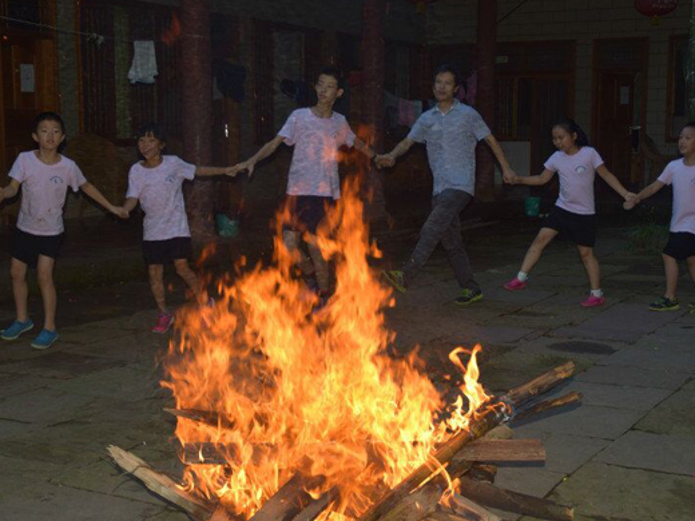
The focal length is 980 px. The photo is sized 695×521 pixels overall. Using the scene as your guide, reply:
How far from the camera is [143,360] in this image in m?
6.84

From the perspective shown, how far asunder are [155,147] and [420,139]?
2504 millimetres

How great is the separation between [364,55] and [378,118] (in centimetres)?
92

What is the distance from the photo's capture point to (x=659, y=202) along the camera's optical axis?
18181 millimetres

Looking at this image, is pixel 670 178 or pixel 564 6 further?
pixel 564 6

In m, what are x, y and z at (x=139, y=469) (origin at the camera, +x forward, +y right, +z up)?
(3.71, -0.79, -0.79)

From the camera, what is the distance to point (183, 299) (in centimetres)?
923

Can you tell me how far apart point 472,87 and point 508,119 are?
256 cm

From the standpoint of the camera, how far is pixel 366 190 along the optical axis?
14863mm

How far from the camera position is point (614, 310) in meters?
8.66

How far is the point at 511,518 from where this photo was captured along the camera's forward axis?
3.93 m

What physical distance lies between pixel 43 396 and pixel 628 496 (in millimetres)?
3476

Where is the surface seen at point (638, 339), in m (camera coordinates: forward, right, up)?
(7.44, 2.20, -0.60)

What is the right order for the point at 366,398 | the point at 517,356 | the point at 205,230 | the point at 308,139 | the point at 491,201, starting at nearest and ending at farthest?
1. the point at 366,398
2. the point at 517,356
3. the point at 308,139
4. the point at 205,230
5. the point at 491,201

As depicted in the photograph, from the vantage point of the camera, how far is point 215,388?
581 cm

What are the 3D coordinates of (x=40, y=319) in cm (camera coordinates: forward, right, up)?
(830, -261, -51)

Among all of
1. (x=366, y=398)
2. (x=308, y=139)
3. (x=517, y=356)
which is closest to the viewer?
(x=366, y=398)

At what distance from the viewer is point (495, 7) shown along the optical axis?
58.9ft

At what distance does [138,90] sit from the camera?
47.9 feet

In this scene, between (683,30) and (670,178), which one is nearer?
(670,178)

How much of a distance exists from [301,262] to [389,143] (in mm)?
11718

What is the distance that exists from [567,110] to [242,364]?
16287 millimetres
